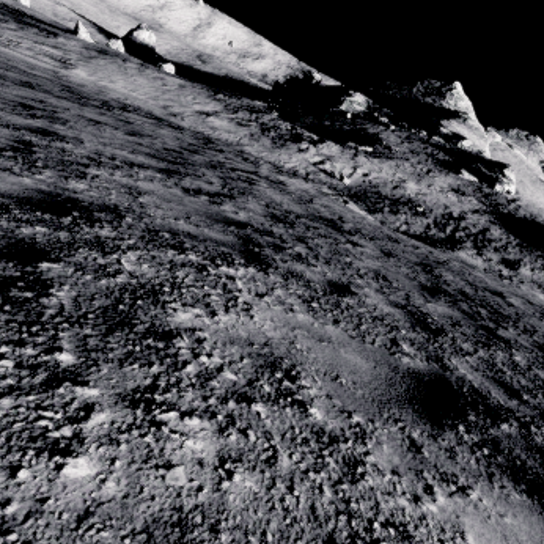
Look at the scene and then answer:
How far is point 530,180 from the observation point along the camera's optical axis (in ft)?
219

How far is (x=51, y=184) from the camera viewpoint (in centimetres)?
462

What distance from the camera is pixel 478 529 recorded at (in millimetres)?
1958

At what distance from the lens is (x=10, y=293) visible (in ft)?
6.41

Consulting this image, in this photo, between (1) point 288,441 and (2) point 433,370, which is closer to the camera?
(1) point 288,441

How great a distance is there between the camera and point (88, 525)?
1.09 m

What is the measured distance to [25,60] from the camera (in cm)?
2083

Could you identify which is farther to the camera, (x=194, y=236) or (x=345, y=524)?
(x=194, y=236)

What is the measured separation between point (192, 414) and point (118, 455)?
0.41 meters

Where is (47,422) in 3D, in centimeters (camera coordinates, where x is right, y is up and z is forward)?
(-62, -41, 135)

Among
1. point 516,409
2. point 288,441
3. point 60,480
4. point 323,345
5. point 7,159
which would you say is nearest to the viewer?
point 60,480

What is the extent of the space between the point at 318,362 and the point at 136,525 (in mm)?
1921

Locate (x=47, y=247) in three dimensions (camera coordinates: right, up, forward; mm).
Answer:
(-1215, 129, 2676)

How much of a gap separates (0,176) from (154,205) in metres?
1.96

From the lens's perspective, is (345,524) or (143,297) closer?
(345,524)

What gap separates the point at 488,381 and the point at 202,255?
277 centimetres

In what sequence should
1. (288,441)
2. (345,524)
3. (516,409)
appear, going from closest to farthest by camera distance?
(345,524)
(288,441)
(516,409)

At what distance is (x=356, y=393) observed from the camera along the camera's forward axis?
109 inches

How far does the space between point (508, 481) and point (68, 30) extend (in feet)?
165

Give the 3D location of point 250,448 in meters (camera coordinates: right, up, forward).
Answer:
(-0.08, -0.61, 1.72)

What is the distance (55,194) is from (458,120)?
72.2m

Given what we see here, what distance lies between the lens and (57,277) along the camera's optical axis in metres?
2.33

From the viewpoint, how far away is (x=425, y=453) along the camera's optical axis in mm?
2428
